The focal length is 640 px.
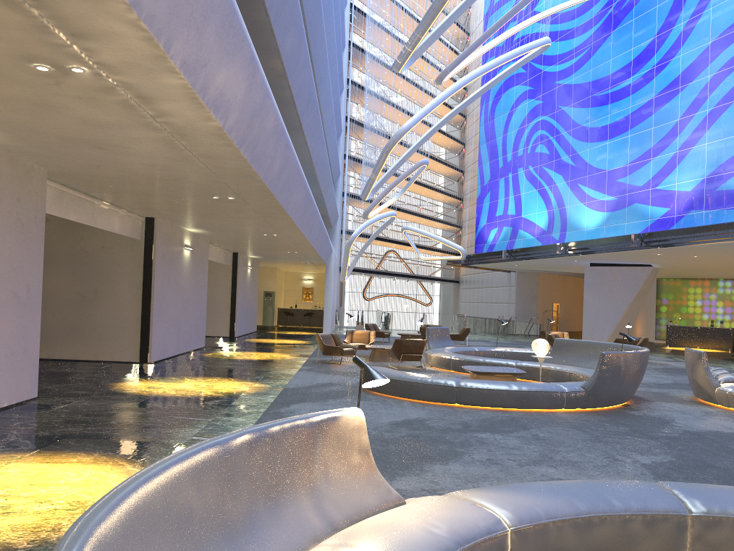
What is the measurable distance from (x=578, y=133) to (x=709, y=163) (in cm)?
847

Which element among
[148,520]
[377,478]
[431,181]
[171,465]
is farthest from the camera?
[431,181]

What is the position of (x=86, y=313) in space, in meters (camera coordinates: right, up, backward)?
(-6.58, -0.89, -15.05)

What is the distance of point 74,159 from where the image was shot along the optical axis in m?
8.94

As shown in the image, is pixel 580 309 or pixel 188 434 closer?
pixel 188 434

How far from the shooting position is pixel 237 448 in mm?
2986

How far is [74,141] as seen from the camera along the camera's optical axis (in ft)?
25.8

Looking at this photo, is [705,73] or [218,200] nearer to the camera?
[218,200]

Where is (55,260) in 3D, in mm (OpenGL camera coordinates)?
(-7316, 354, -15098)

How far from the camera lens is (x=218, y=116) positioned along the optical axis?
669 centimetres

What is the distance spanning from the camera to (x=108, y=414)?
857 centimetres

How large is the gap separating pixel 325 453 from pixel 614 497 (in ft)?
6.66

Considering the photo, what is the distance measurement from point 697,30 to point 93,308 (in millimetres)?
23824

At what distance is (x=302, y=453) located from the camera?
3464 millimetres

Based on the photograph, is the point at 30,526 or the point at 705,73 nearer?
the point at 30,526

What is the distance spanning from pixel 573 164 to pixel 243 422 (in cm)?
2734

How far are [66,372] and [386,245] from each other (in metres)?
40.3

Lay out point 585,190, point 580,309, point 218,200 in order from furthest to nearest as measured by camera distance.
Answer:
point 580,309 > point 585,190 > point 218,200

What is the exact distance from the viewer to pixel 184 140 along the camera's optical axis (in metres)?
7.57

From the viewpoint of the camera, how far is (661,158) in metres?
26.3

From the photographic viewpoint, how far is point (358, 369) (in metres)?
15.4

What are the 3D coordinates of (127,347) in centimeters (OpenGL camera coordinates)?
(-564, -170, -1504)

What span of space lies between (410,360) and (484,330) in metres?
37.0
